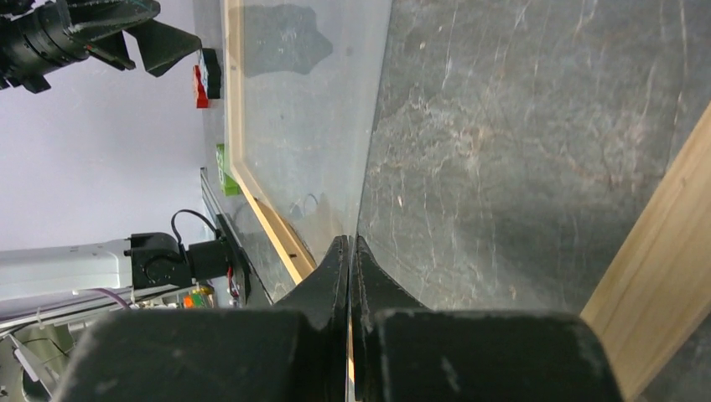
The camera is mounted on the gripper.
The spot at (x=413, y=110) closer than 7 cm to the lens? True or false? false
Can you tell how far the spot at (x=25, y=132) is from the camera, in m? 0.645 m
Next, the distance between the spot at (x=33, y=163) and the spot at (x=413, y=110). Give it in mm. 798 mm
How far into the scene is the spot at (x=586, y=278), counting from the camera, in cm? 11.1 cm
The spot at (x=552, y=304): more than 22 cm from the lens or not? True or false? false
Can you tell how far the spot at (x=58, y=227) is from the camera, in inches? 28.7 in
